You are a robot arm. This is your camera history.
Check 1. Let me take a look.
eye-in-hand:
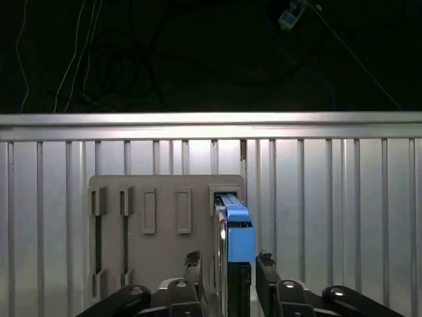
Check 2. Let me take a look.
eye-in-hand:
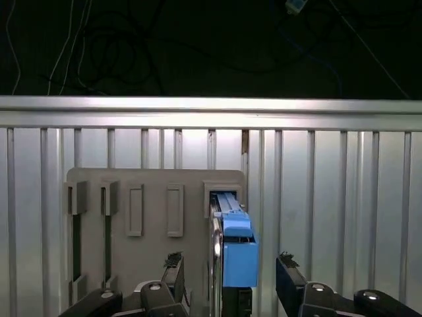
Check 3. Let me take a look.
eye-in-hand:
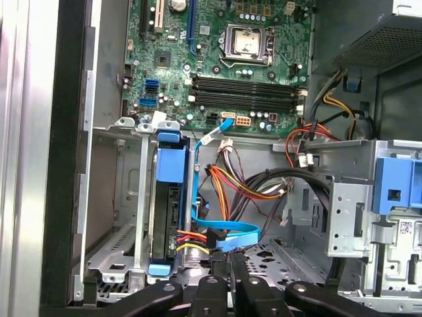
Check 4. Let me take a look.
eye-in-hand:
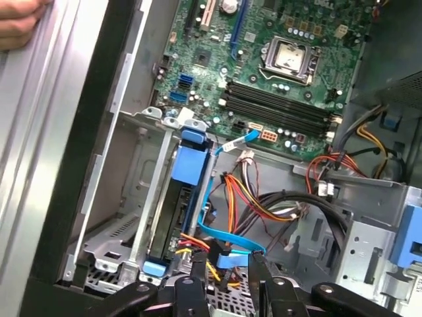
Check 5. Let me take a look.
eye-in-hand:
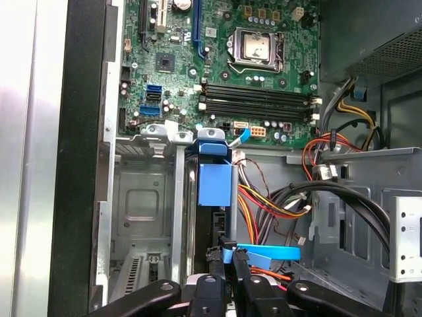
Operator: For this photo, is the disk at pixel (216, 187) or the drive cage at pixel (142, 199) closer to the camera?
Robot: The disk is in front.
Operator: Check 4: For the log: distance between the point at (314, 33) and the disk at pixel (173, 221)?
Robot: I'd say 30.4 centimeters.
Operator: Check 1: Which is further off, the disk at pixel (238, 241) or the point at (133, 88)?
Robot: The point at (133, 88).
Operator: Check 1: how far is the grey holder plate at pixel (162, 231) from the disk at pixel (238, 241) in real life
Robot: I get 17.3 centimeters.
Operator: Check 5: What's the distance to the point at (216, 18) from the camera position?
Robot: Around 32.0 centimeters.
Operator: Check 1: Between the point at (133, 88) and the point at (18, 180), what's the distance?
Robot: My estimate is 88.1 centimeters.
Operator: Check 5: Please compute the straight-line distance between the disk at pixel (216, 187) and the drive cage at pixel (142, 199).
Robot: approx 16.7 centimeters
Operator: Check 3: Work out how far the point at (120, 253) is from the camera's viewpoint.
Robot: Its depth is about 24.6 centimeters.
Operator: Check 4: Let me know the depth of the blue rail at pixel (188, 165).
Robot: It's roughly 20.2 centimeters from the lens.
